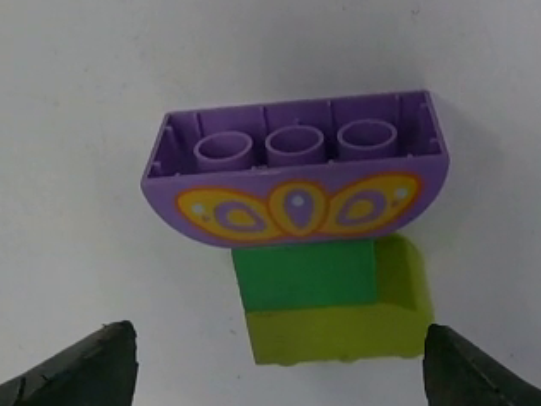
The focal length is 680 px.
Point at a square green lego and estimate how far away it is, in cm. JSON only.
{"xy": [281, 278], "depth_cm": 15.2}
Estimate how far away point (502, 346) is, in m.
0.211
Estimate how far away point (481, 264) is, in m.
0.190
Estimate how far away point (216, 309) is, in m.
0.203
